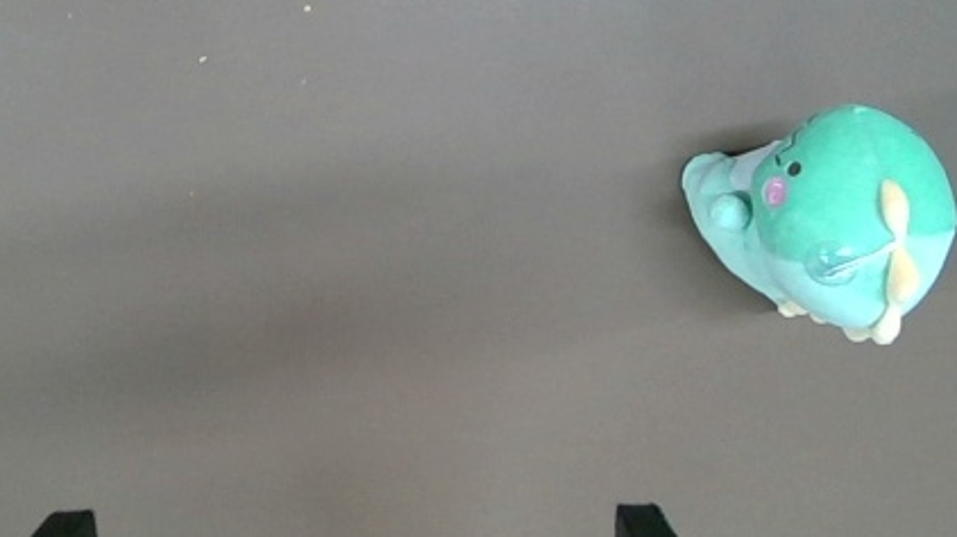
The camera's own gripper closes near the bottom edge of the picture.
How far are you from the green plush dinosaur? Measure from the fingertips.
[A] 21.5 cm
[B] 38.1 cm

B

